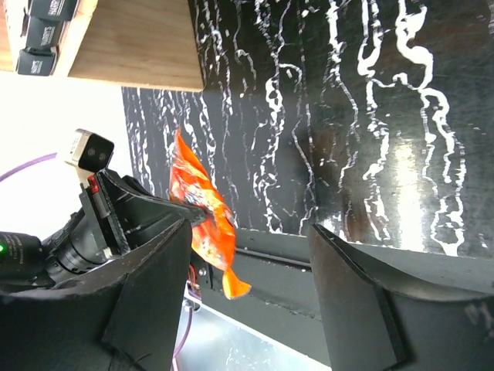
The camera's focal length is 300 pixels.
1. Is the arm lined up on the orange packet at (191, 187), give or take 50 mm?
No.
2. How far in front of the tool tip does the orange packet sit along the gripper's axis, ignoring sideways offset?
Around 119 mm.
